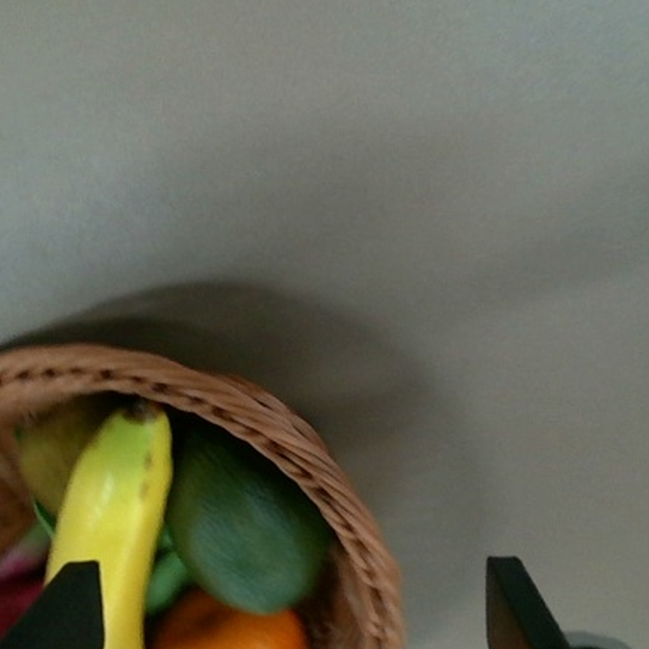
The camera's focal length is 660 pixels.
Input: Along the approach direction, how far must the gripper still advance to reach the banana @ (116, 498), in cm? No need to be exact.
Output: 8
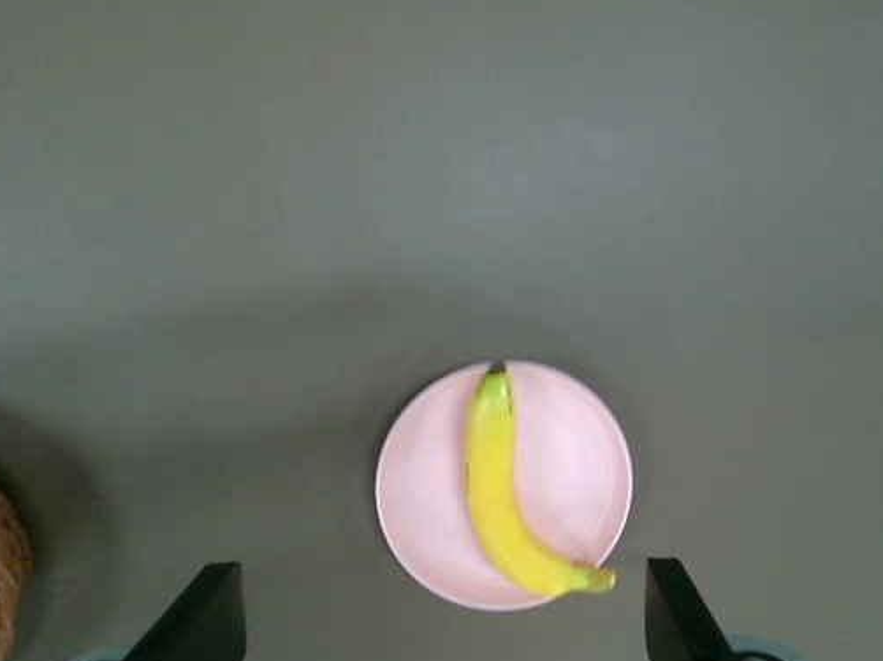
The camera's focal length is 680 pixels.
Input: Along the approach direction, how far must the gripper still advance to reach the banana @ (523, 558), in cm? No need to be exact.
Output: 34
